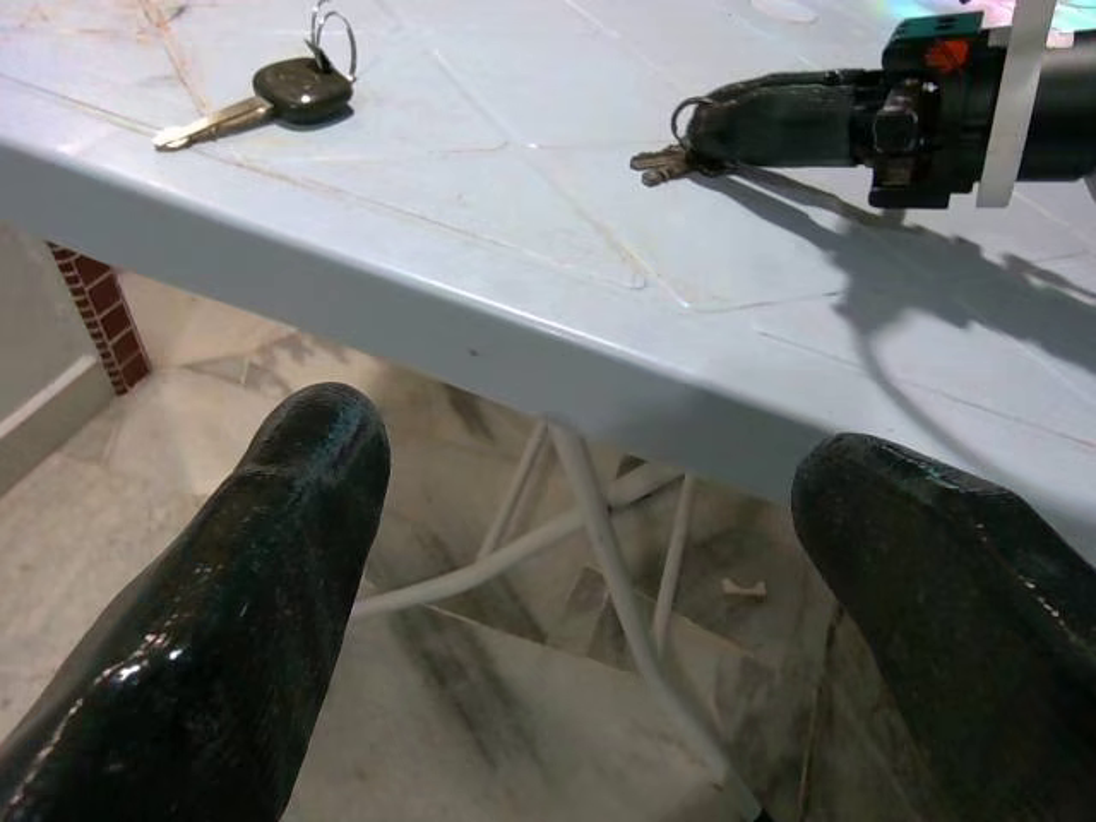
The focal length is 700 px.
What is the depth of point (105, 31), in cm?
29.7
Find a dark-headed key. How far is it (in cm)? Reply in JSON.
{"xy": [302, 89], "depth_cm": 26.4}
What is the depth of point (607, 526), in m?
0.625
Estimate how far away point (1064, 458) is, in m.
0.199
